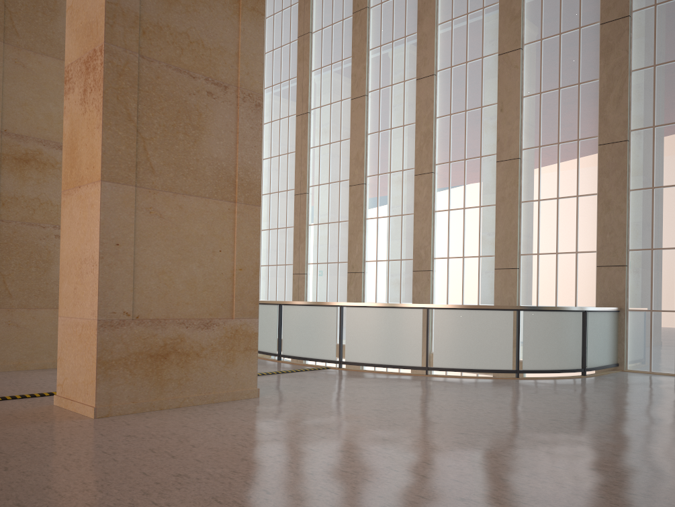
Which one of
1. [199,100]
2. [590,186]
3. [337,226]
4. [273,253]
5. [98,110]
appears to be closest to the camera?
[98,110]

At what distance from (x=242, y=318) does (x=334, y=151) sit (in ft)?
51.1

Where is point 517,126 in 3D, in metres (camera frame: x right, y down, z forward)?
(5.74, -4.02, 19.25)

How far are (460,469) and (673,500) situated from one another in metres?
2.03

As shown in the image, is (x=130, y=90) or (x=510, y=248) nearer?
(x=130, y=90)

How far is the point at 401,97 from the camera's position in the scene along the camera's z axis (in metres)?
22.9

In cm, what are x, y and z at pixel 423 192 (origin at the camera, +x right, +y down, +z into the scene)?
(310, -218, 2162)

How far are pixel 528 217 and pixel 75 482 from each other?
1614cm

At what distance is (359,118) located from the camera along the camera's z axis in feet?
79.1

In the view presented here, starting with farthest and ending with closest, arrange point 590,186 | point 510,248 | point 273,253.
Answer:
point 273,253
point 510,248
point 590,186

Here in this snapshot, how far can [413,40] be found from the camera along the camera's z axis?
74.4 ft

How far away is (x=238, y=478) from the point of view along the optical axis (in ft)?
19.2

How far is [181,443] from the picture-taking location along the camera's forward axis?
23.8ft

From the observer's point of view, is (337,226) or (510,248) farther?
(337,226)

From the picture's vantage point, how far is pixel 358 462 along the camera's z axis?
21.4 ft

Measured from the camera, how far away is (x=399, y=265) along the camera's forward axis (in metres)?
22.3

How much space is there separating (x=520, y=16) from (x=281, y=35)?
12.4 m

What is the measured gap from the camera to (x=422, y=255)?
21437 millimetres

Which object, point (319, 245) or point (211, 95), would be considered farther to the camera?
point (319, 245)

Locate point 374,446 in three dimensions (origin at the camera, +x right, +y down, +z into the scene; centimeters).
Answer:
(46, 241, 729)

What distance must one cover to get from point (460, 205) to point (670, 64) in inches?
285

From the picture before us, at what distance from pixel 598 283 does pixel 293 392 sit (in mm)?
10212

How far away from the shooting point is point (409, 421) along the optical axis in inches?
350
